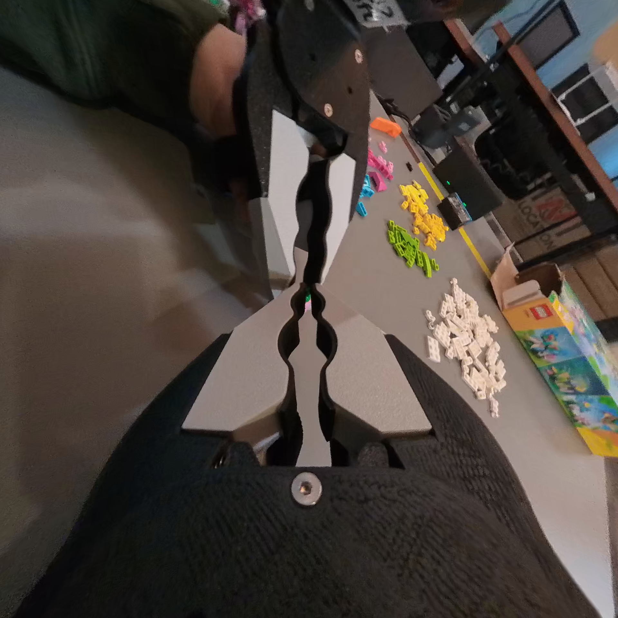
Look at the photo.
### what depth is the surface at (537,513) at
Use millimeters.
The surface at (537,513) is at a depth of 267 mm.

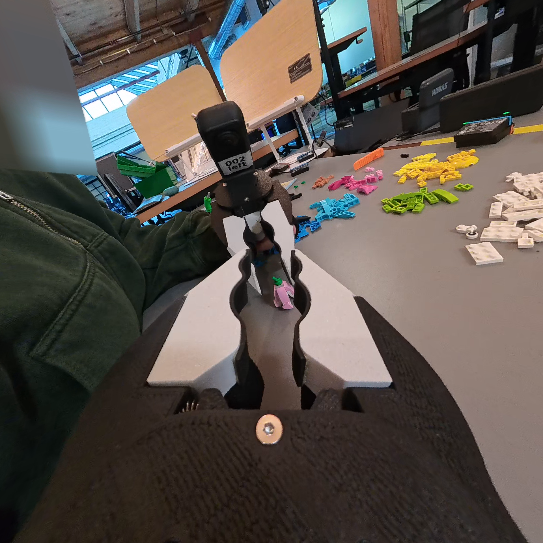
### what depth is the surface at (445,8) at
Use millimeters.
The surface at (445,8) is at a depth of 1734 mm.

